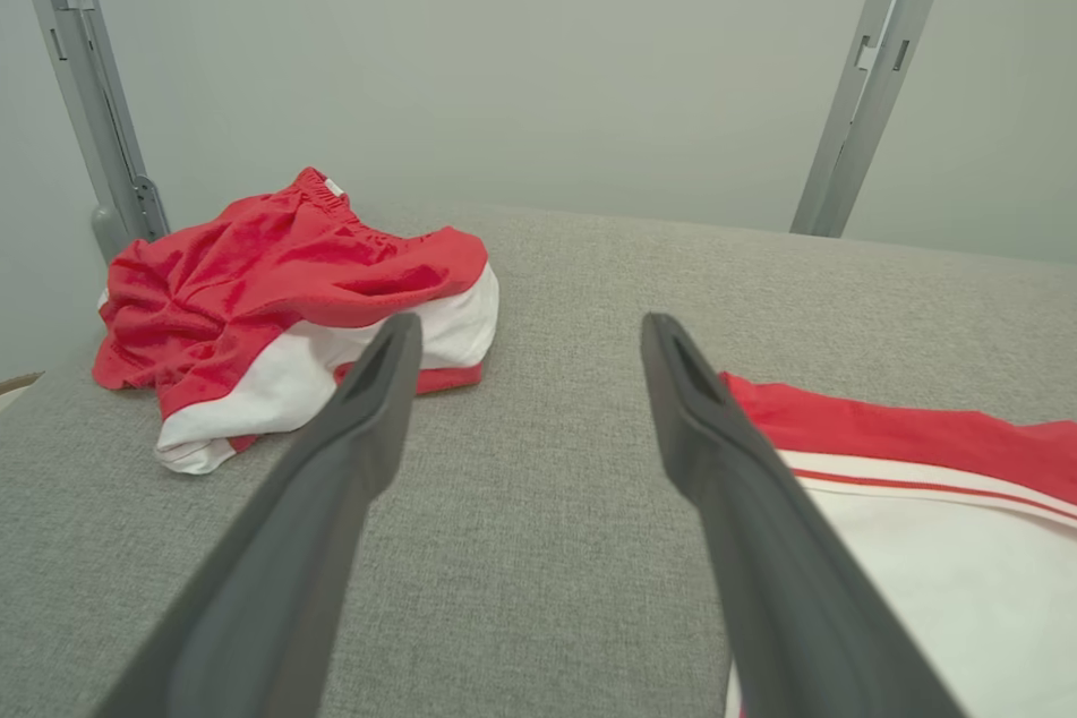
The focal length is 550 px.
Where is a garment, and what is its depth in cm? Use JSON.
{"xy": [266, 336], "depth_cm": 24.8}
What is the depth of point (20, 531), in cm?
21.3
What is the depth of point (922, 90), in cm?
66.0
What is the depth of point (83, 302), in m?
0.692
